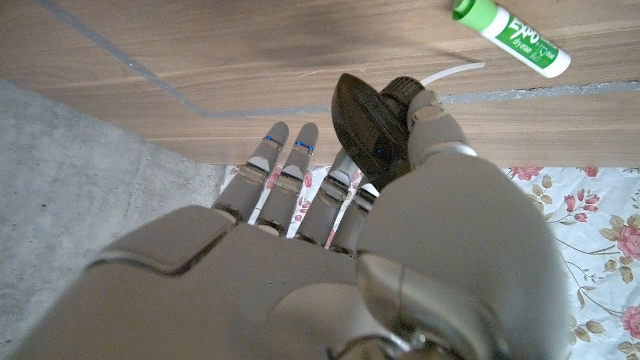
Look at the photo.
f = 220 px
How far from the camera would you say the surface at (385, 63) is? Answer in a sentence.
The camera is 8.5 inches from the surface at (385, 63).
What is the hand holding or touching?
A black plastic pump top
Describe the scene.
A grey robotic hand reaches over a wooden surface marked with strips of grey tape, with a black plastic pump top by its thumb. A green and white Expo marker lies nearby. Floral fabric and a plain grey surface are visible around the wood.
How far off is the black pump cap near (369, 122) from whoever took this picture? Tell me briefly.
Estimated at 4.8 inches.
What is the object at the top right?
A green Expo dry-erase marker
How far from the camera would you say the green marker near (509, 28) is? Tell me briefly.
Around 6.2 inches.
